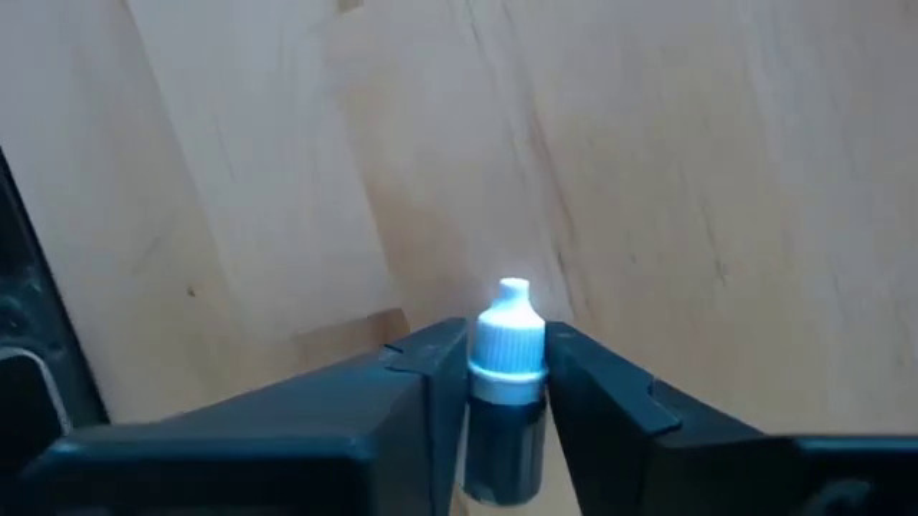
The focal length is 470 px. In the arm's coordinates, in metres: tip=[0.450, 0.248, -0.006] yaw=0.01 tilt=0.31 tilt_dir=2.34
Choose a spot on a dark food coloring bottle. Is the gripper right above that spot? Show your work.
Dark food coloring bottle: pixel (508, 376)
Going straight down, the gripper lands at: (514, 337)
Gap right in the image ~ 0.001 m
Gap up in the image ~ -0.002 m
Image right, in the arm's axes = (cos(yaw), sin(yaw)) = (cos(0.01), sin(0.01)) = (1.000, 0.010)
Image up, in the arm's axes = (-sin(yaw), cos(yaw)) = (-0.010, 1.000)
Move = gap right * image right + gap up * image up = 0.001 * (1.000, 0.010) + (-0.002) * (-0.010, 1.000) = (0.001, -0.002) m
Goal = tip + move = (0.450, 0.248) + (0.001, -0.002) = (0.451, 0.246) m
Length of the move = sqrt(0.001**2 + (-0.002)**2) = 0.002 m
Lined up (within 0.02 m)? 0.002 < 0.02, so yes
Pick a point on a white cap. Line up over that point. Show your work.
White cap: pixel (508, 333)
Going straight down, the gripper lands at: (514, 337)
Gap right in the image ~ 0.001 m
Gap up in the image ~ 0.006 m
Image right, in the arm's axes = (cos(yaw), sin(yaw)) = (cos(0.01), sin(0.01)) = (1.000, 0.010)
Image up, in the arm's axes = (-sin(yaw), cos(yaw)) = (-0.010, 1.000)
Move = gap right * image right + gap up * image up = 0.001 * (1.000, 0.010) + 0.006 * (-0.010, 1.000) = (0.001, 0.006) m
Goal = tip + move = (0.450, 0.248) + (0.001, 0.006) = (0.451, 0.254) m
Length of the move = sqrt(0.001**2 + 0.006**2) = 0.006 m
Lined up already (within 0.02 m)? 0.006 < 0.02, so yes
